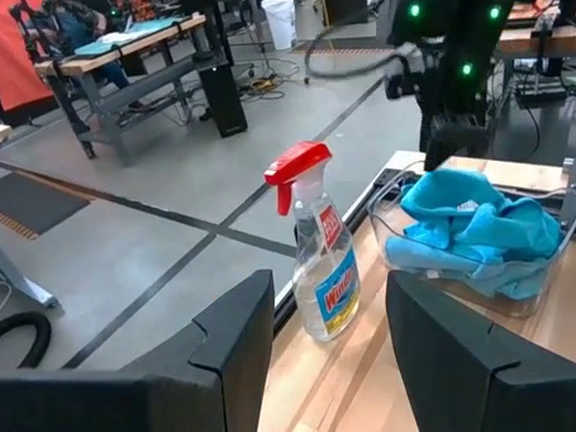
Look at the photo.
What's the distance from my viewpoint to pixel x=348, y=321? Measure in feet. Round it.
approx. 2 ft
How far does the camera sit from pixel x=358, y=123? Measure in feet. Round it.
approx. 11 ft
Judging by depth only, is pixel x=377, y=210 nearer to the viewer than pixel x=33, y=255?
yes
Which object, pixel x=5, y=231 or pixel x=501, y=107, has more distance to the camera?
pixel x=5, y=231
